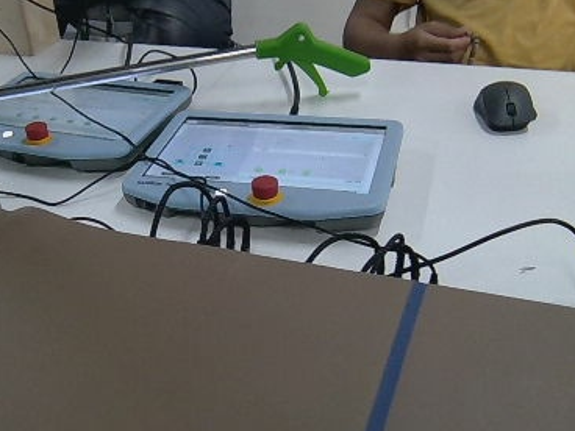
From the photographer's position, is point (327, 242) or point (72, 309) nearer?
point (72, 309)

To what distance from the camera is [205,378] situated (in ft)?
1.497

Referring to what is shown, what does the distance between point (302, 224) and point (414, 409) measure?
342 millimetres

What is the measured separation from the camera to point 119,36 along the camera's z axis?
1396mm

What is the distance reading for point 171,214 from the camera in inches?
31.49

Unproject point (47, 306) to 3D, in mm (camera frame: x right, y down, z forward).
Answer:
(-177, 67, 517)

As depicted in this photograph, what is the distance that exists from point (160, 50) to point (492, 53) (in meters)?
0.567

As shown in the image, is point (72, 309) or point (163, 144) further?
point (163, 144)

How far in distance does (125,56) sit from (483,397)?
0.978 meters

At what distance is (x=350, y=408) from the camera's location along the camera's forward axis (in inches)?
17.11

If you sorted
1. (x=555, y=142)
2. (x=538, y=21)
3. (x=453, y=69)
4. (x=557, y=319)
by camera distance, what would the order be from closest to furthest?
(x=557, y=319), (x=555, y=142), (x=453, y=69), (x=538, y=21)

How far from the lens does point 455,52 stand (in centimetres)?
119.5

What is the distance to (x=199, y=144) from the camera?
2.938 ft

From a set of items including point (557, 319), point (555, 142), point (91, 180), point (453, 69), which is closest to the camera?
point (557, 319)

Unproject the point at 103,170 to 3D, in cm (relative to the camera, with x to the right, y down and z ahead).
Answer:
(-22.8, -5.6, 88.8)

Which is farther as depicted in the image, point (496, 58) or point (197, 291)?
point (496, 58)

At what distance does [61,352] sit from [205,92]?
2.187 feet

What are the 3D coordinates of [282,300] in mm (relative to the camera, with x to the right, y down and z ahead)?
(-4, 62, 522)

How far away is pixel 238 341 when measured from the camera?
486mm

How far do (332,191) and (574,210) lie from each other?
0.846 feet

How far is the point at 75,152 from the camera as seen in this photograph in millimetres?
882

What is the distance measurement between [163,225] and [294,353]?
358 millimetres

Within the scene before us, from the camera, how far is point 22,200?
2.784 ft
